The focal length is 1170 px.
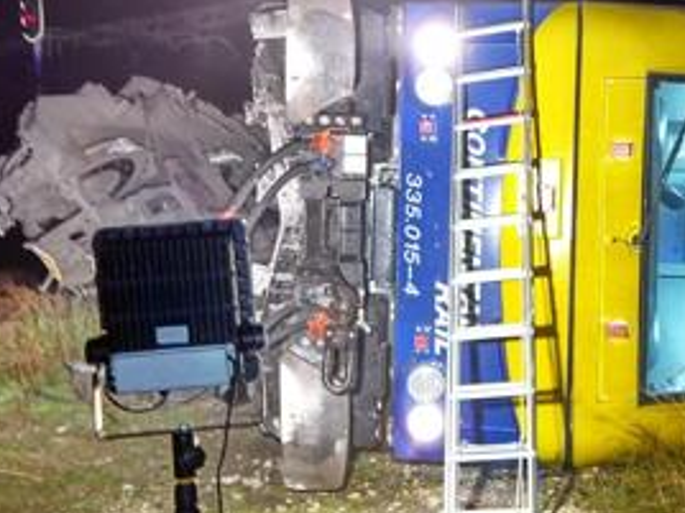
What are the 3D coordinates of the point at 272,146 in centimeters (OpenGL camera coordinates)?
(-39, 62, -661)

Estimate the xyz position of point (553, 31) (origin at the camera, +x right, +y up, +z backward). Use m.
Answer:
(1.10, 1.18, -6.01)

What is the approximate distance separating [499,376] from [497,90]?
1497 millimetres

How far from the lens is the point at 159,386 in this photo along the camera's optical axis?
3.93 meters

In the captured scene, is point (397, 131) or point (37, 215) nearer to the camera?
point (397, 131)

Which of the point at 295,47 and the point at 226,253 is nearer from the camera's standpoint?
the point at 226,253

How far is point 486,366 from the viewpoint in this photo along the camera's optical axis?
20.0 feet

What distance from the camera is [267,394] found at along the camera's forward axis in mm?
6523

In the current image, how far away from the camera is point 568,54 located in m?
5.97

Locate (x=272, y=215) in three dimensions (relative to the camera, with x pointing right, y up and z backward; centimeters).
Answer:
(-39, 23, -655)

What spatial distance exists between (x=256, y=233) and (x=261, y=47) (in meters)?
1.05

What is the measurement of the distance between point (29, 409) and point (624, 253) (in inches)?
159

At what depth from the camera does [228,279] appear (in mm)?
3940

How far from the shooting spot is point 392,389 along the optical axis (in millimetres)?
6304

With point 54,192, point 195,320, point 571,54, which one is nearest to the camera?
point 195,320

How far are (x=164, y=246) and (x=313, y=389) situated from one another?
241cm

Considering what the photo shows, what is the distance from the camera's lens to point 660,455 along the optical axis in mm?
5985

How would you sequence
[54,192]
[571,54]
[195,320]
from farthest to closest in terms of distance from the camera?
[54,192]
[571,54]
[195,320]

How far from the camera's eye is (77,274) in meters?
8.06

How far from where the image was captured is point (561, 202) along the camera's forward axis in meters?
5.99

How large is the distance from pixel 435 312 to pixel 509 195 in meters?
0.73

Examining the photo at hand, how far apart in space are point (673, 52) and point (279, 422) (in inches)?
113
